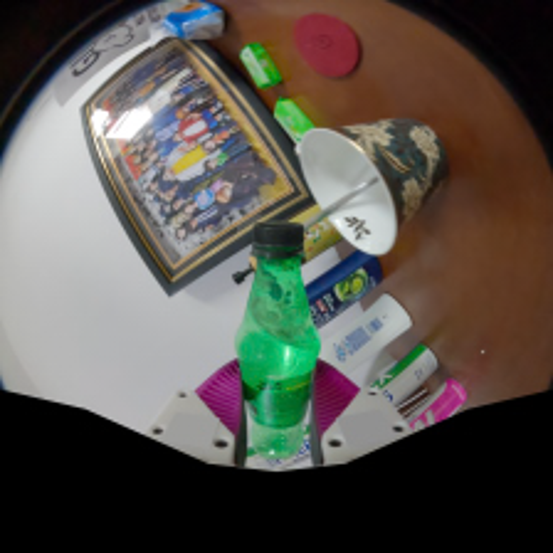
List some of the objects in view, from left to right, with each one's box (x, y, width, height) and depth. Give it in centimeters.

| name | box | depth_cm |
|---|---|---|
| framed group photo | [81, 40, 233, 254] | 32.3 |
| small green box | [274, 99, 42, 44] | 23.7 |
| blue package | [306, 252, 77, 76] | 32.0 |
| green and white tube | [370, 343, 67, 62] | 27.8 |

